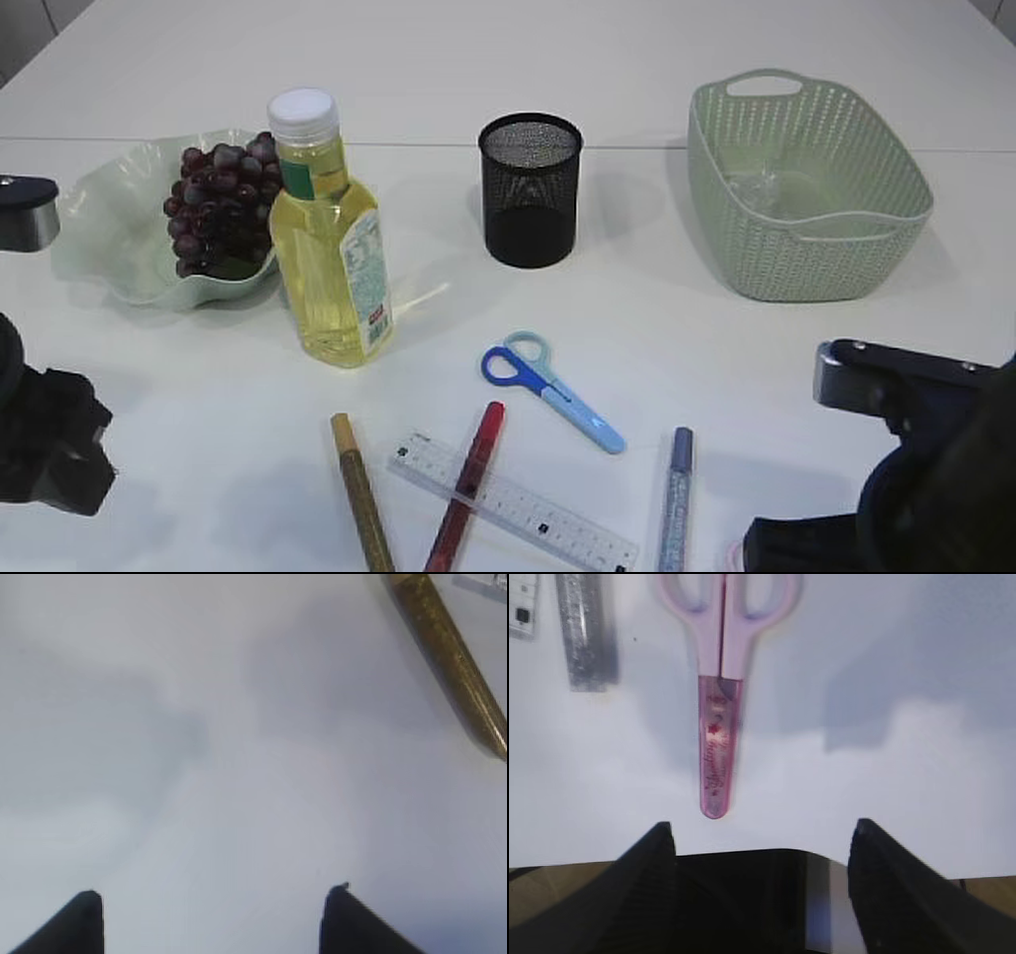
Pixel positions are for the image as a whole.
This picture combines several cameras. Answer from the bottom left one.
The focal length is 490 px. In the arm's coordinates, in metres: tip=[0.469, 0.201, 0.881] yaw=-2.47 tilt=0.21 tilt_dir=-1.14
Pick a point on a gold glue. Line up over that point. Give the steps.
Gold glue: at (451, 663)
Going straight down, the gripper lands at: (197, 822)
Error right in the image: about 0.112 m
Error up in the image: about 0.075 m
Image right, in the arm's axes = (cos(yaw), sin(yaw)) = (cos(-2.47), sin(-2.47)) = (-0.783, -0.622)
Image up, in the arm's axes = (-sin(yaw), cos(yaw)) = (0.622, -0.783)
Move = error right * image right + error up * image up = 0.112 * (-0.783, -0.622) + 0.075 * (0.622, -0.783) = (-0.041, -0.128) m
Goal = tip + move = (0.469, 0.201) + (-0.041, -0.128) = (0.428, 0.073) m
Length of the move = sqrt((-0.041)^2 + (-0.128)^2) = 0.134 m
Lined up before moving (within 0.02 m)? 0.134 >= 0.02, so no
